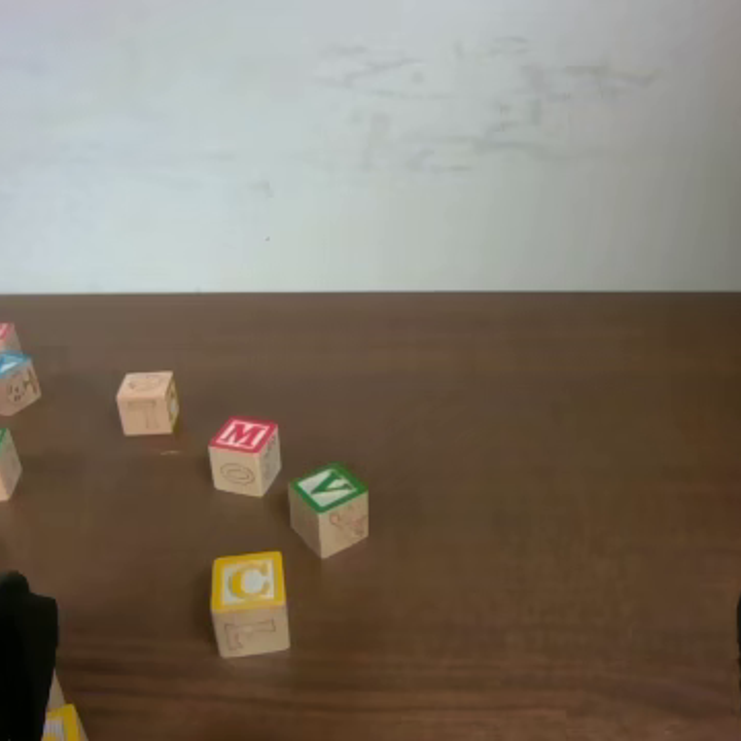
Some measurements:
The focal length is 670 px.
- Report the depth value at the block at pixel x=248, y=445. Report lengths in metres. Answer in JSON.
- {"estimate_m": 0.368}
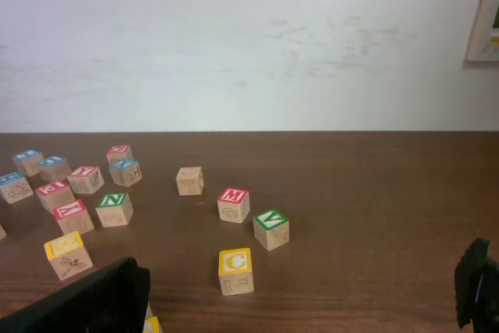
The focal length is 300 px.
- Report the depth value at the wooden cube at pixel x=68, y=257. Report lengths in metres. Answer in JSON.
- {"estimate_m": 0.299}
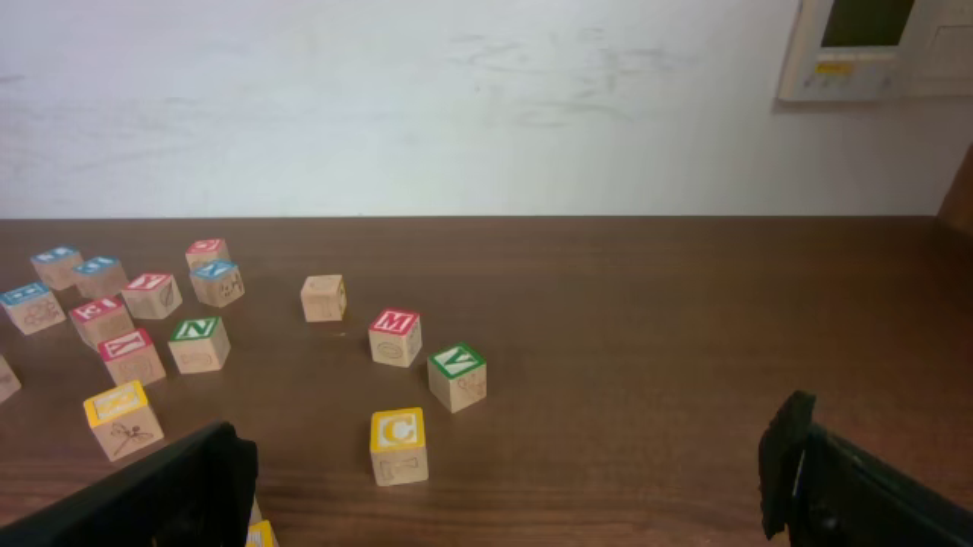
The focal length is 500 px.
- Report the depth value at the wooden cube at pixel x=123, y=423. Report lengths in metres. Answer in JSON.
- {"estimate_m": 0.299}
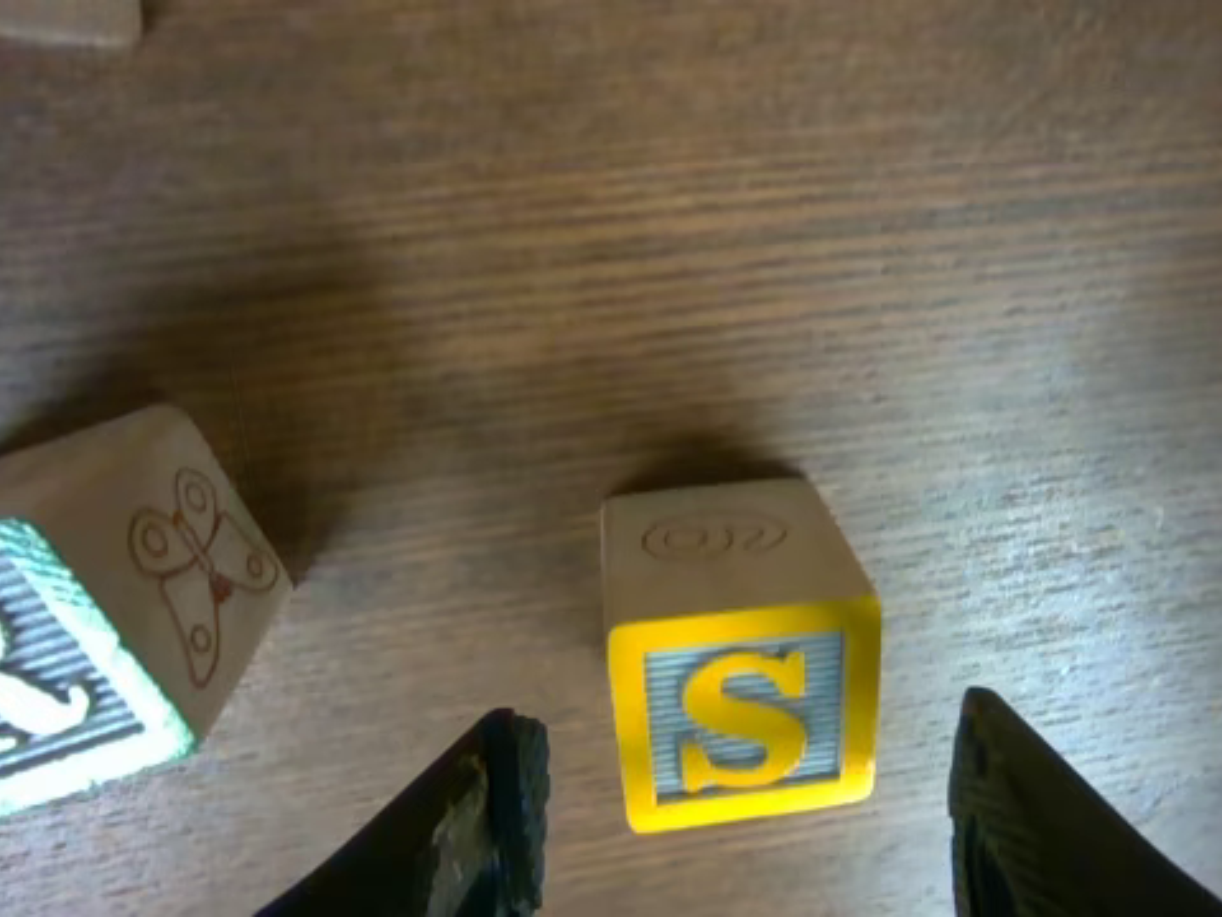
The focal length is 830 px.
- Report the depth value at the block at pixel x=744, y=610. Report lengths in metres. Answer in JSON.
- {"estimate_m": 0.089}
